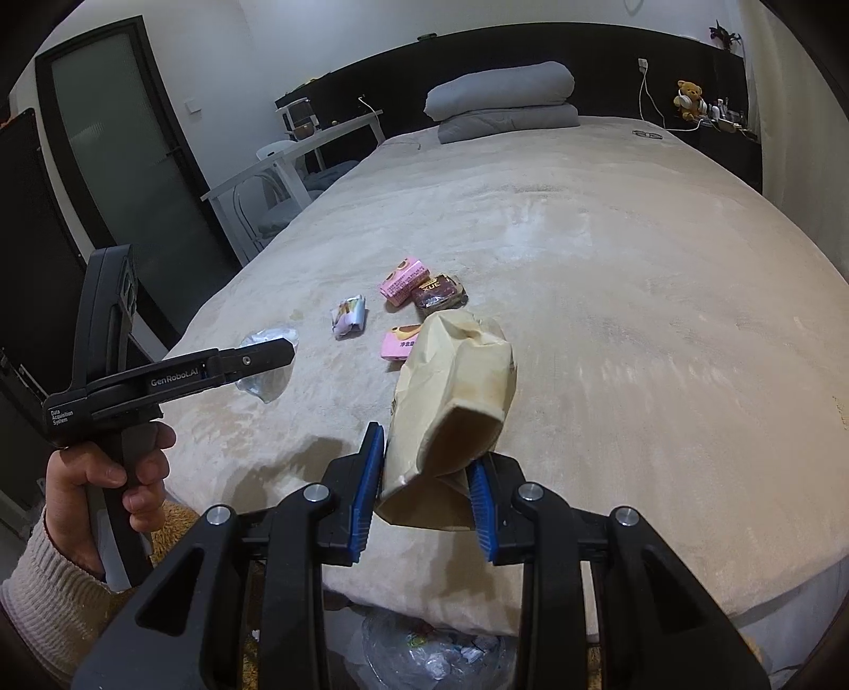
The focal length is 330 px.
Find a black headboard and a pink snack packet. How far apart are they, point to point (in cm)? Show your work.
Black headboard: at (396, 80), depth ≈ 138.0 cm
Pink snack packet: at (411, 272), depth ≈ 40.0 cm
Difference in the image plane ≈ 145.8 cm
Depth difference = 138.0 − 40.0 = 98.0 cm
Distance = √(difference in the image plane² + depth difference²) = √(145.8² + 98.0²) = 175.7 cm
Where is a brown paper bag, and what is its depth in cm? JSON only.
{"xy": [455, 389], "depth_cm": 8.8}
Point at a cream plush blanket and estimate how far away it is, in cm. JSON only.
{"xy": [676, 327], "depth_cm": 27.4}
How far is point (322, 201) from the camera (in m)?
0.973
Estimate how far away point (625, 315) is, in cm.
30.5
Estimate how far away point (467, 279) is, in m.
0.401
